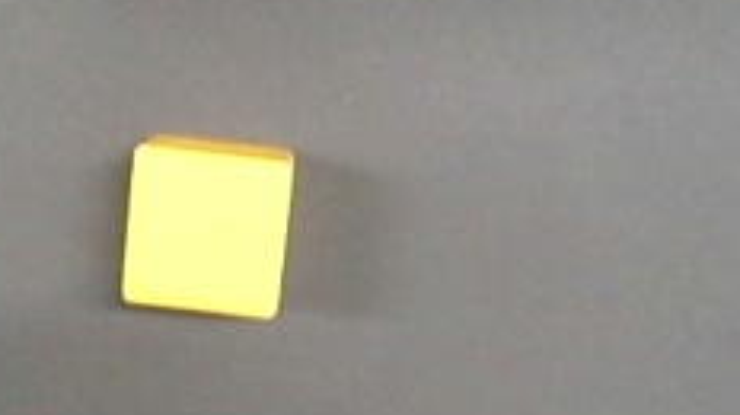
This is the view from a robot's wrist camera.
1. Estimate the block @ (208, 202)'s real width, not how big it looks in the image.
4.8cm
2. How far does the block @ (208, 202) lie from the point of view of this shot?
38.3cm
